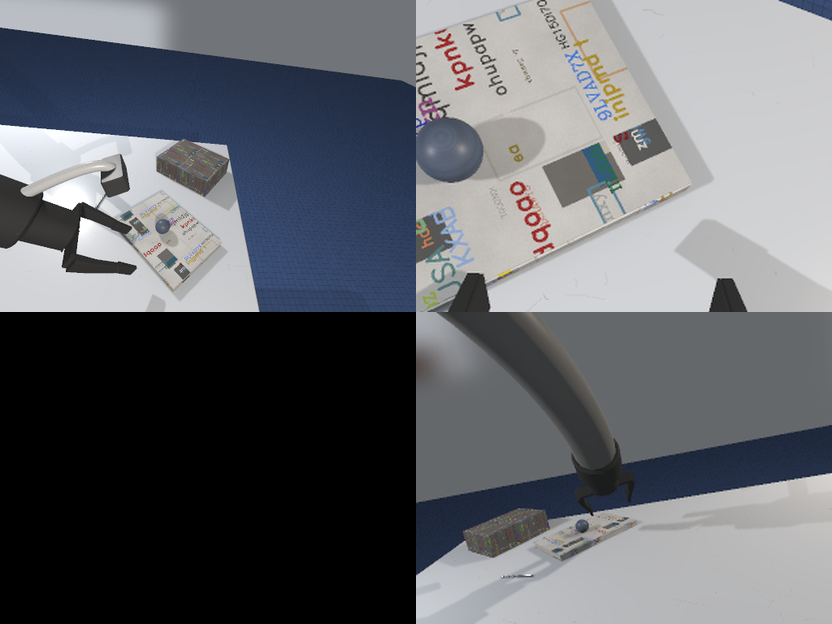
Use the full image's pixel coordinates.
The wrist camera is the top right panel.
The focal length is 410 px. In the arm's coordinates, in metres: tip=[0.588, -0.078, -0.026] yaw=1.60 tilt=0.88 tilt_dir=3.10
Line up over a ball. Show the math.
Ball: at (449, 149)
Going straight down, the gripper lands at: (586, 300)
Offset right in the picture ≈ -0.061 m
Offset up in the picture ≈ 0.059 m
Picture right, in the arm's axes = (cos(yaw), sin(yaw)) = (cos(1.60), sin(1.60)) = (-0.029, 1.000)
Picture up, in the arm's axes = (-sin(yaw), cos(yaw)) = (-1.000, -0.029)
Move = offset right · picture right + offset up · picture up = -0.061 · (-0.029, 1.000) + 0.059 · (-1.000, -0.029) = (-0.057, -0.063) m
Goal = tip + move = (0.588, -0.078) + (-0.057, -0.063) = (0.531, -0.141) m
Length of the move = √((-0.057)² + (-0.063)²) = 0.085 m
Already lined up (within 0.02 m)? 0.085 ≥ 0.02, so no
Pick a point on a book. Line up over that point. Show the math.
Book: at (418, 231)
Going straight down, the gripper lands at: (586, 300)
Offset right in the picture ≈ -0.078 m
Offset up in the picture ≈ 0.028 m
Picture right, in the arm's axes = (cos(yaw), sin(yaw)) = (cos(1.60), sin(1.60)) = (-0.029, 1.000)
Picture up, in the arm's axes = (-sin(yaw), cos(yaw)) = (-1.000, -0.029)
Move = offset right · picture right + offset up · picture up = -0.078 · (-0.029, 1.000) + 0.028 · (-1.000, -0.029) = (-0.026, -0.079) m
Goal = tip + move = (0.588, -0.078) + (-0.026, -0.079) = (0.562, -0.157) m
Length of the move = √((-0.026)² + (-0.079)²) = 0.083 m
Already lined up (within 0.02 m)? 0.083 ≥ 0.02, so no
